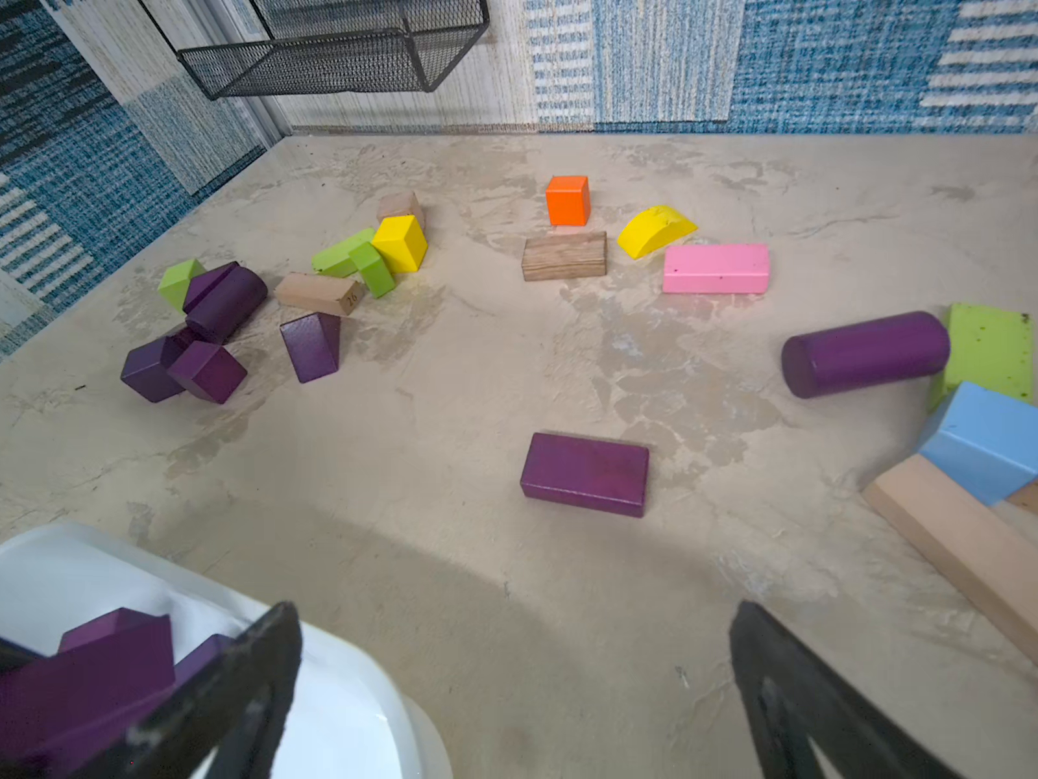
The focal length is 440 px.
How wide is the loose brick at (x=585, y=472), for grasping purposes? 0.032 m
Along its longest axis, how long is the loose brick at (x=585, y=472)? 0.059 m
What distance is the bench at (x=441, y=539) from the camera at? 0.224 m
